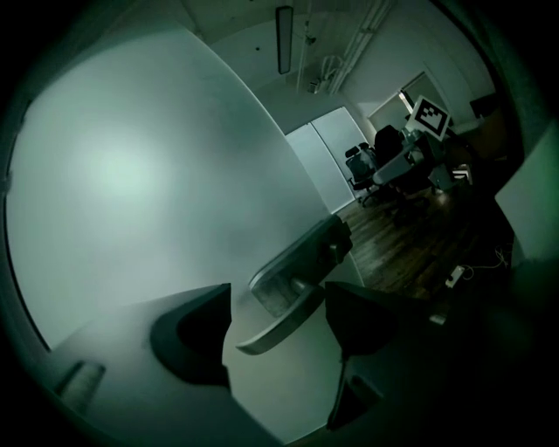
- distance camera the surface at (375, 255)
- 1.246 metres or so.
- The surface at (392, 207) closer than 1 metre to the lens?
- no
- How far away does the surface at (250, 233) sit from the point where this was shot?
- Close to 0.171 metres.
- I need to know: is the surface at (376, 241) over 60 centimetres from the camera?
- yes
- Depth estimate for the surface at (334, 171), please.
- Its depth is about 2.788 metres.
